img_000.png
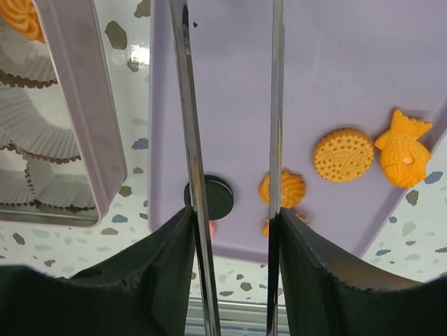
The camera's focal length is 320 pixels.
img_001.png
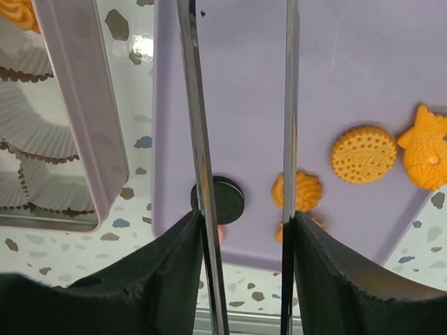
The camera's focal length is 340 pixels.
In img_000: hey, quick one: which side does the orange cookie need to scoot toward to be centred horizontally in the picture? Left
